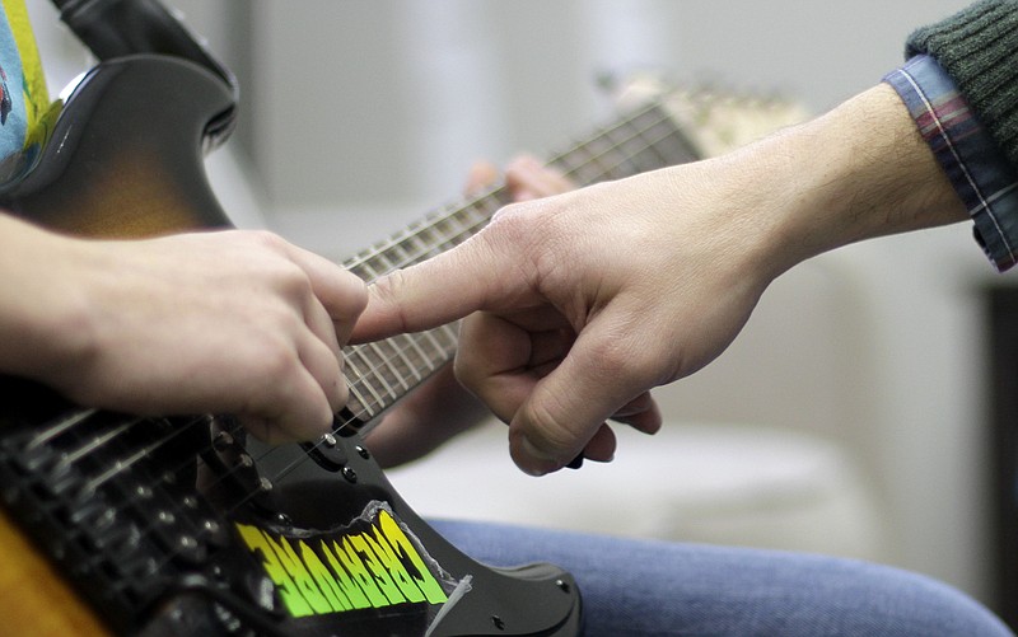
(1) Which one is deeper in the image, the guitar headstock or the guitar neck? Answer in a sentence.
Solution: I think the guitar headstock.
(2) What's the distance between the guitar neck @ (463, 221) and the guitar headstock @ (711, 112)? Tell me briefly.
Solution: Best guess: 378 millimetres.
